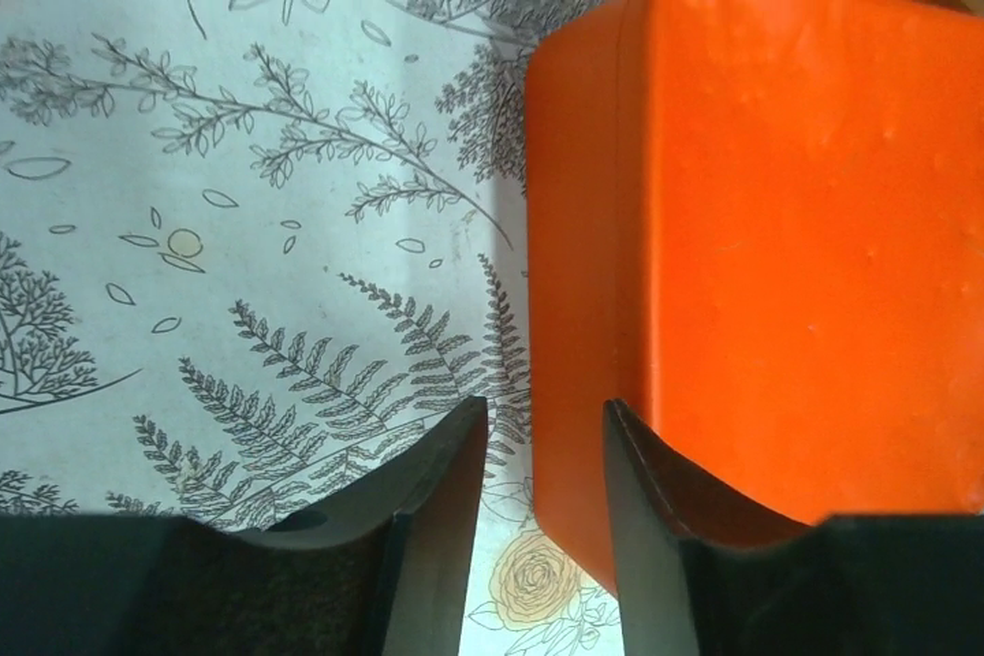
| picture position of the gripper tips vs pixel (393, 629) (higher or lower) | higher |
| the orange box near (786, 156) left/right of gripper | right |
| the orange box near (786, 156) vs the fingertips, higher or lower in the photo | higher |
